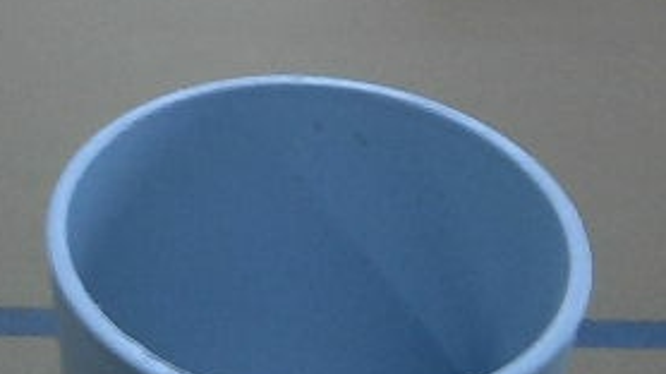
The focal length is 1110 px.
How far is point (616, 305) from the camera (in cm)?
30.4
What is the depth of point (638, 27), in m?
0.448
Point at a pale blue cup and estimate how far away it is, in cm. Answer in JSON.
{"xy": [322, 281], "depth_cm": 21.1}
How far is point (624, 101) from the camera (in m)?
0.398
